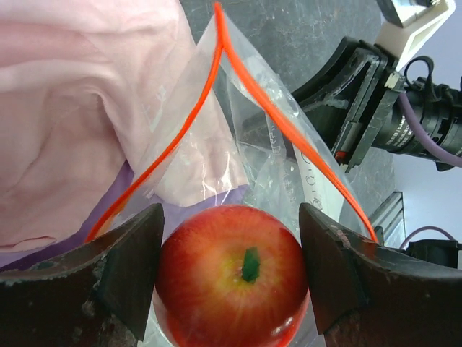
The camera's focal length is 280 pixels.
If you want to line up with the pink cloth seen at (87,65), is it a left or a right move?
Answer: Left
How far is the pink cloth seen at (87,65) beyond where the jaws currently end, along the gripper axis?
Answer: Roughly 3.8 centimetres
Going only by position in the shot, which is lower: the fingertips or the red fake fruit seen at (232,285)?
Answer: The red fake fruit seen at (232,285)
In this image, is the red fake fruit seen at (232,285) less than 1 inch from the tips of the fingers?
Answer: No
